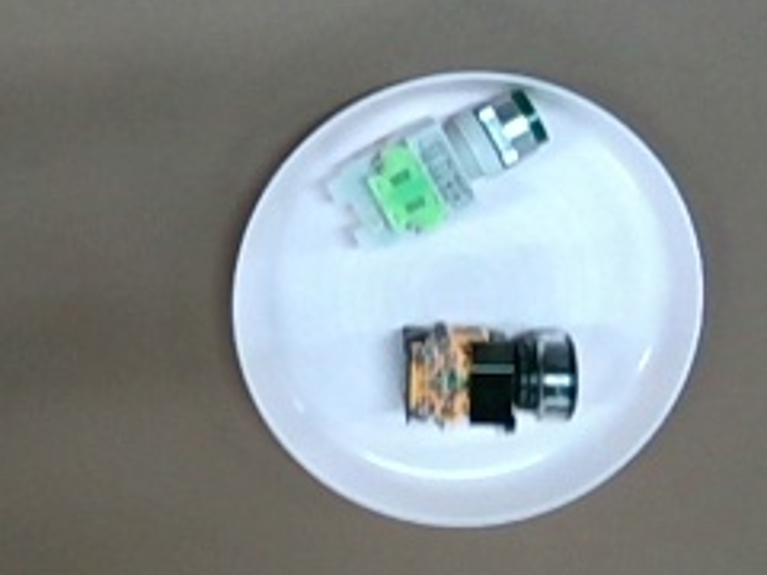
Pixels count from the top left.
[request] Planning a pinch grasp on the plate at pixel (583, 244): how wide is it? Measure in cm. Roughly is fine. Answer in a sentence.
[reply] The estimated width of the plate at pixel (583, 244) is 18 cm.
